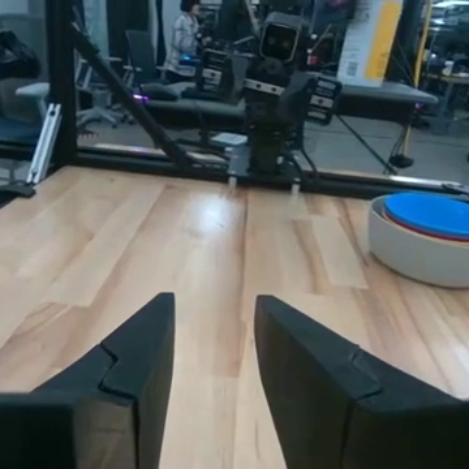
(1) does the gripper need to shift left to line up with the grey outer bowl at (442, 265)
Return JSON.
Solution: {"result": false}
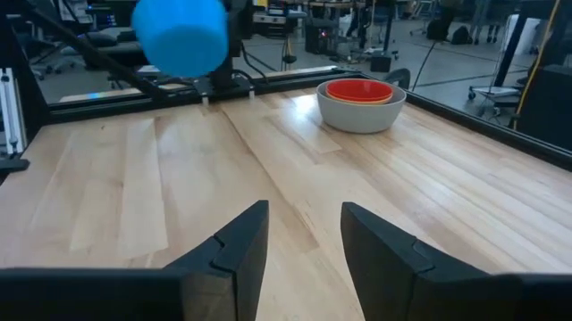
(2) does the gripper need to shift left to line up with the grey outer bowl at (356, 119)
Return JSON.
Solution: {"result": false}
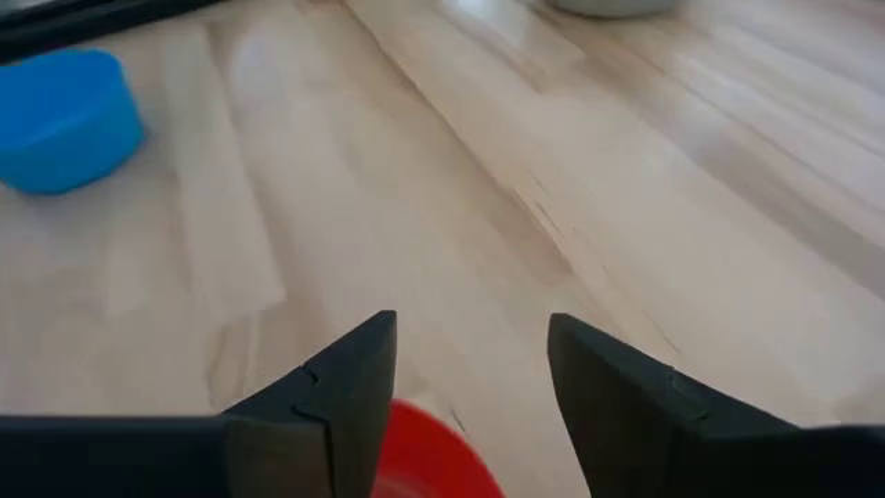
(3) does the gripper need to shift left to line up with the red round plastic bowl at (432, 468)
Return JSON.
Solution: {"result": true}
